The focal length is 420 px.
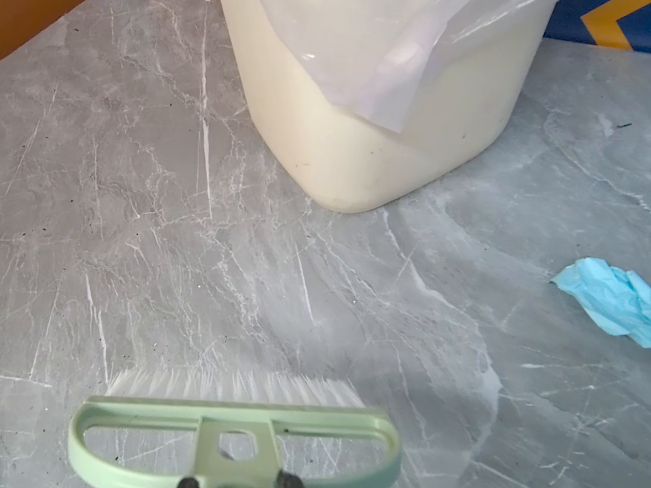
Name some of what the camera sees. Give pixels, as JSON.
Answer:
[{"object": "green brush", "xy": [238, 434]}]

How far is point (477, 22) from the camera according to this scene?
236 mm

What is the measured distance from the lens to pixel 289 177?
37.3cm

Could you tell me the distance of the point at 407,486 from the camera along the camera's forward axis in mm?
234

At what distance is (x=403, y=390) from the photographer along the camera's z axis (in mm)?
264

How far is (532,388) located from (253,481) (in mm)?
222

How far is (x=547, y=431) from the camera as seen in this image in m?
0.251

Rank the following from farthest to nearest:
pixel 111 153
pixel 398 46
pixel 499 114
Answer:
pixel 111 153
pixel 499 114
pixel 398 46

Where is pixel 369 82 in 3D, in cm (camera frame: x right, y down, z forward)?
(1.8, -7.2, 21.2)

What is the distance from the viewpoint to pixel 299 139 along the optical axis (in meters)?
0.294

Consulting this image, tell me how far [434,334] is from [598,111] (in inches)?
9.40

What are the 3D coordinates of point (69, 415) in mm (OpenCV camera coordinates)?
(-172, 109, 253)

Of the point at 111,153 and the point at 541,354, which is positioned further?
the point at 111,153

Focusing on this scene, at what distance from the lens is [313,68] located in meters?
0.211

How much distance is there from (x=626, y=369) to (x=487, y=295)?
75 mm

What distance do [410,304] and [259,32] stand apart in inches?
7.49

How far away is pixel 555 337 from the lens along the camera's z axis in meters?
0.282

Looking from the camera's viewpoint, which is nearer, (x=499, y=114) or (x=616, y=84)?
(x=499, y=114)
